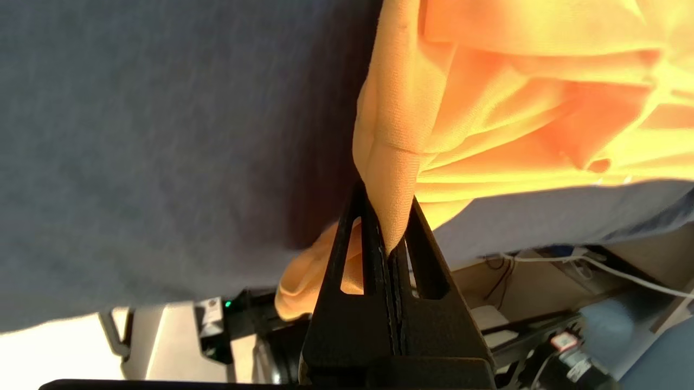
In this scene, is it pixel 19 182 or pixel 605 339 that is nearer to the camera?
pixel 19 182

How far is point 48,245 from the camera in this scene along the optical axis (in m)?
0.12

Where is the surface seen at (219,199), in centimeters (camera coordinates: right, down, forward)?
(-5.5, -0.1, 14.9)

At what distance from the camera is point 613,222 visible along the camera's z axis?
1.236 ft

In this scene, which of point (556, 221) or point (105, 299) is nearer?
point (105, 299)

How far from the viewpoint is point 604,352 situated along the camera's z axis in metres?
1.01

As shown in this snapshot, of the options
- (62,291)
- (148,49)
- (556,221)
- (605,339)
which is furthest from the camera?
(605,339)

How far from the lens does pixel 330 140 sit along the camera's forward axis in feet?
0.49

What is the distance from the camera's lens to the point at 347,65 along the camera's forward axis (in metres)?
0.13

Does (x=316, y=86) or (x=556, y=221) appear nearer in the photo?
(x=316, y=86)

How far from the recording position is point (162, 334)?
1.886 feet

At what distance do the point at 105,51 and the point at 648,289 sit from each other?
1411 mm

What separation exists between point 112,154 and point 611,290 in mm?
1415

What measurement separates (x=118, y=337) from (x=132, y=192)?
1.962ft

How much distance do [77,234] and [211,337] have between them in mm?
624

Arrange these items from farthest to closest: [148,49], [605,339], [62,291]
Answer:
[605,339]
[62,291]
[148,49]

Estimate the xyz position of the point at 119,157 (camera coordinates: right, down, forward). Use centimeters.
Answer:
(-7.6, -1.4, 11.6)

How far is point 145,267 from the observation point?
6.03 inches

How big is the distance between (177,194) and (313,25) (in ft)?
0.27

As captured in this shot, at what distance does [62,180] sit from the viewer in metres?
0.11

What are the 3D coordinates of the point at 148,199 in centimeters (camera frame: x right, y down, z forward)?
(-7.5, -0.1, 13.1)

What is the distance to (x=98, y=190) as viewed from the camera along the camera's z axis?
119 mm
